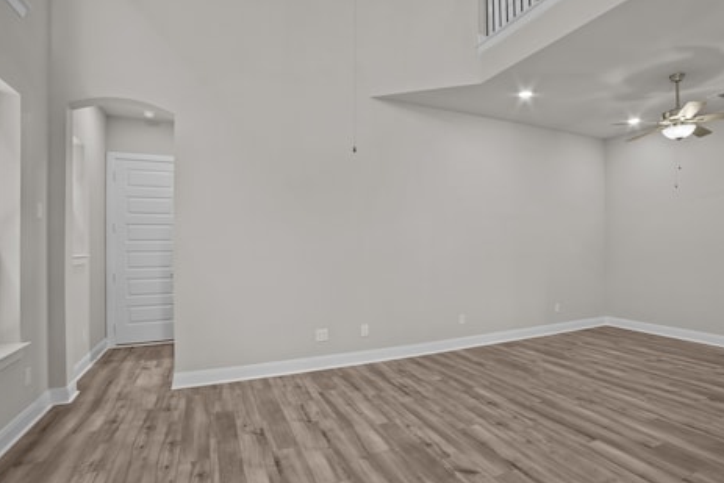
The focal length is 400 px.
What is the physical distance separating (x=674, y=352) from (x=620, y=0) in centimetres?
395

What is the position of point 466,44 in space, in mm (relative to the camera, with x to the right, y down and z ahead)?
(1151, -2122, 4264)

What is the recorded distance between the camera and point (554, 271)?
18.5 feet

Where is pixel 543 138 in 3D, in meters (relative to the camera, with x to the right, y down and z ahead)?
(2.67, -1.50, 5.63)

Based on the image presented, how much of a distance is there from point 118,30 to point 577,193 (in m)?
5.91

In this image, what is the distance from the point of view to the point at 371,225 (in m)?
4.52

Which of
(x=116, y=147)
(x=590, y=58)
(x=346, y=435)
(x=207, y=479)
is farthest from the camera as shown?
(x=116, y=147)

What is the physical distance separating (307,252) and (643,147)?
5.10m

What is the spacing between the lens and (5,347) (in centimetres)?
300

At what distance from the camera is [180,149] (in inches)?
153

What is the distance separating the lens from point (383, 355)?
452 cm

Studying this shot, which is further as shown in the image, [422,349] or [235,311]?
[422,349]

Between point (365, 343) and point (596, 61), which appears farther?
point (365, 343)

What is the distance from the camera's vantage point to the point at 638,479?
202 centimetres

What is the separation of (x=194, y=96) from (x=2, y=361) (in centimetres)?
249

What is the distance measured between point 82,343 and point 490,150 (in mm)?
5117

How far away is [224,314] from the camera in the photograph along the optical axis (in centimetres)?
398

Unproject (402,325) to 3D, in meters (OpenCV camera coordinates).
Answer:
(0.50, 0.98, 4.65)

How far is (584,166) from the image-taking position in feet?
19.5

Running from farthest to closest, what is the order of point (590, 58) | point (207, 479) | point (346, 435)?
point (590, 58), point (346, 435), point (207, 479)

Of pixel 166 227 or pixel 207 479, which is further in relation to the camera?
pixel 166 227

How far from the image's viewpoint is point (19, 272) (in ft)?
10.2

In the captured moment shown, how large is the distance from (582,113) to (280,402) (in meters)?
4.89
